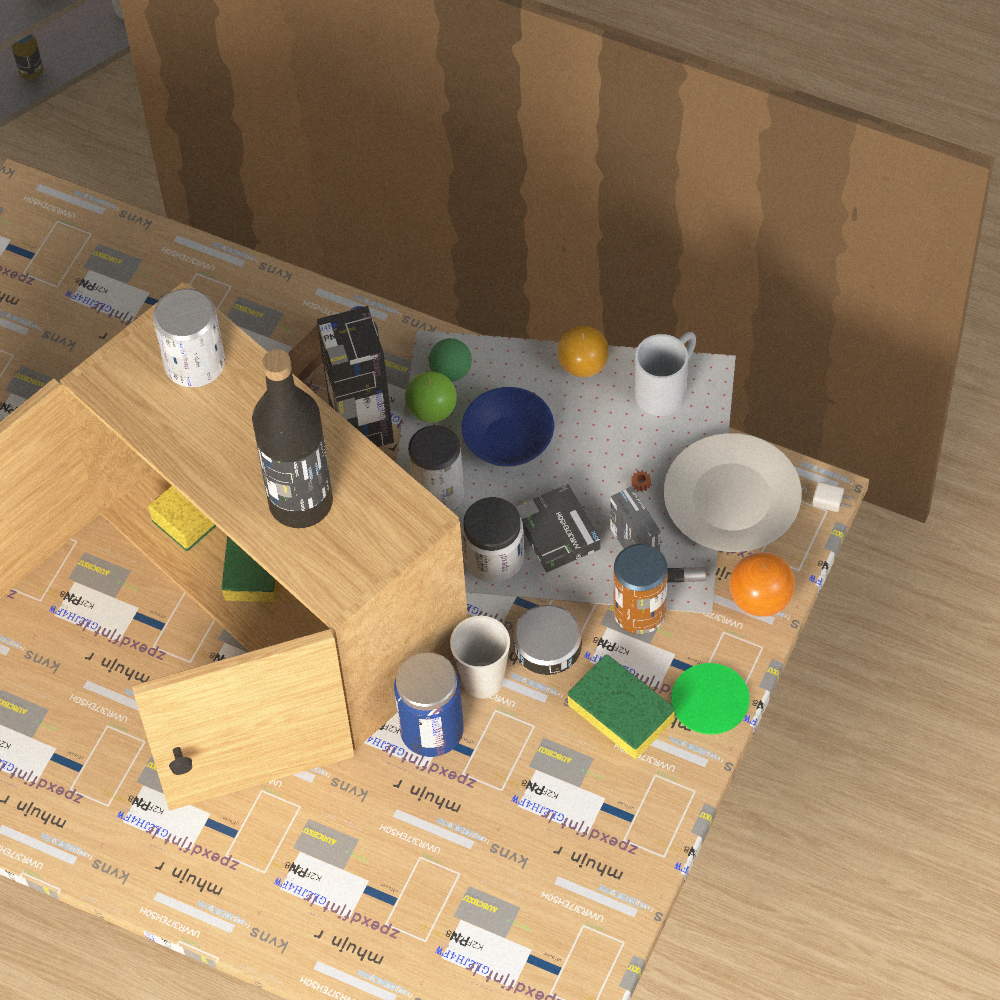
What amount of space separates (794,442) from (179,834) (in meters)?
1.32

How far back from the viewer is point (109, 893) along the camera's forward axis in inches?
143.89

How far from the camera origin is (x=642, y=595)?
371.4cm

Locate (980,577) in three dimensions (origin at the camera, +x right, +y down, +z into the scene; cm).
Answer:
(72.4, 11.7, 457.2)

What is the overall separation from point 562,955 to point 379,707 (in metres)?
0.38

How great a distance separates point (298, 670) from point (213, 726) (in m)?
0.14

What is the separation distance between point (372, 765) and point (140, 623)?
1.182ft

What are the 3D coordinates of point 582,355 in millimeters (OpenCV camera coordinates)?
(107, -188, 3952)

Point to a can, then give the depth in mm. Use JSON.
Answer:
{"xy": [640, 588], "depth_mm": 3704}

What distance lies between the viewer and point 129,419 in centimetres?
361.8

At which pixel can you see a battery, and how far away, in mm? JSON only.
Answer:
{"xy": [686, 574], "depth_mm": 3829}

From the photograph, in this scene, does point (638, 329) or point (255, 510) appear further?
point (638, 329)

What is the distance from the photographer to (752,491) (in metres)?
3.90

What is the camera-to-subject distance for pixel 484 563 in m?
3.81

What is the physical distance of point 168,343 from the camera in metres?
3.56

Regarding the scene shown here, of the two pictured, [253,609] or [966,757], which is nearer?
[253,609]

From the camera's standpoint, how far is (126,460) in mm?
3870

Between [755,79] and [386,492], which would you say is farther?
[755,79]

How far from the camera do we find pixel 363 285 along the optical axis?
15.658 ft
